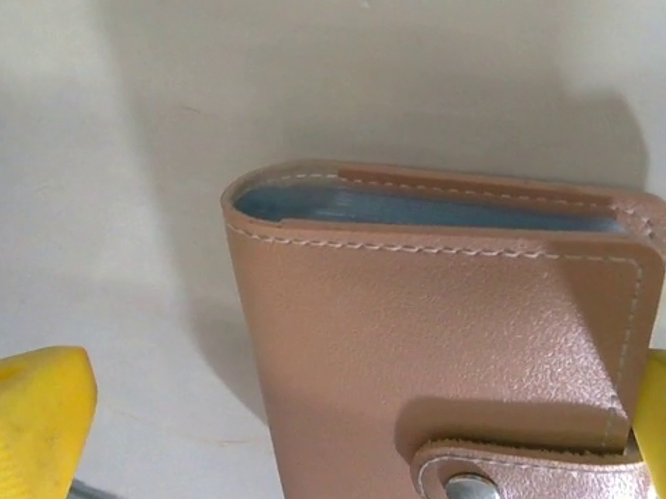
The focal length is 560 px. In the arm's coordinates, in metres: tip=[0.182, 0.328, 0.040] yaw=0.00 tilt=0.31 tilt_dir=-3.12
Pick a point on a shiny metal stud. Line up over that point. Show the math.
Shiny metal stud: pixel (472, 492)
Going straight down, the gripper lands at: (367, 366)
Gap right in the picture ≈ 0.021 m
Gap up in the picture ≈ -0.021 m
Picture right, in the arm's axes = (cos(yaw), sin(yaw)) = (cos(0.00), sin(0.00)) = (1.000, 0.000)
Picture up, in the arm's axes = (-sin(yaw), cos(yaw)) = (0.000, 1.000)
Move = gap right × picture right + gap up × picture up = 0.021 × (1.000, 0.000) + (-0.021) × (0.000, 1.000) = (0.021, -0.021) m
New position = tip + move = (0.182, 0.328) + (0.021, -0.021) = (0.203, 0.307) m
Length of the move = √(0.021² + (-0.021)²) = 0.030 m
Lined up before moving (within 0.02 m)? 0.030 ≥ 0.02, so no
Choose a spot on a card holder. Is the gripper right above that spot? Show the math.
Card holder: pixel (442, 350)
Going straight down, the gripper lands at: (367, 366)
Gap right in the picture ≈ 0.013 m
Gap up in the picture ≈ 0.006 m
Picture right, in the arm's axes = (cos(yaw), sin(yaw)) = (cos(0.00), sin(0.00)) = (1.000, 0.000)
Picture up, in the arm's axes = (-sin(yaw), cos(yaw)) = (0.000, 1.000)
Move = gap right × picture right + gap up × picture up = 0.013 × (1.000, 0.000) + 0.006 × (0.000, 1.000) = (0.013, 0.006) m
New position = tip + move = (0.182, 0.328) + (0.013, 0.006) = (0.195, 0.334) m
Length of the move = √(0.013² + 0.006²) = 0.014 m
Lined up (within 0.02 m)? 0.014 < 0.02, so yes
